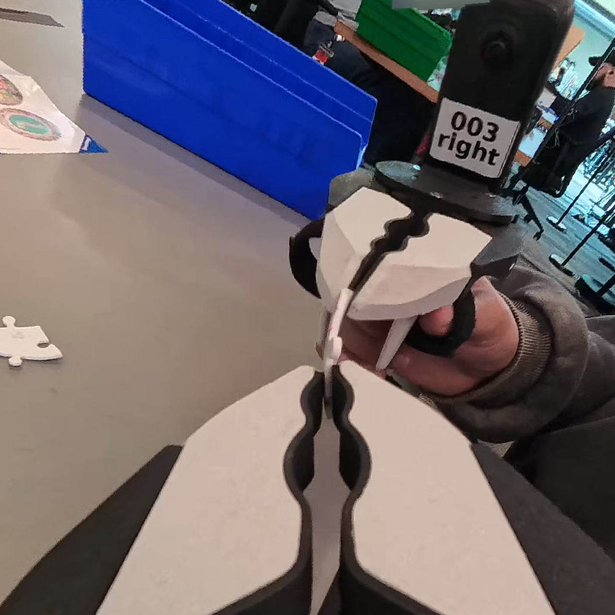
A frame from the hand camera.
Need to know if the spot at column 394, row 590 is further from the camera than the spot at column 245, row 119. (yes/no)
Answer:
no
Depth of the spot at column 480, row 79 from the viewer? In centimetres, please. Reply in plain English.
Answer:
About 23.5cm from the camera.
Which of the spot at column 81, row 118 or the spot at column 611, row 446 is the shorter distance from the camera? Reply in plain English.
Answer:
The spot at column 611, row 446 is nearer the lens.
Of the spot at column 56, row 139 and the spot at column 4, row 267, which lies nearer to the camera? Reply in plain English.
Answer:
The spot at column 4, row 267 is nearer.
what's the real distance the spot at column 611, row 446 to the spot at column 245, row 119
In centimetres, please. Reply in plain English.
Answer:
I get 43.8cm.
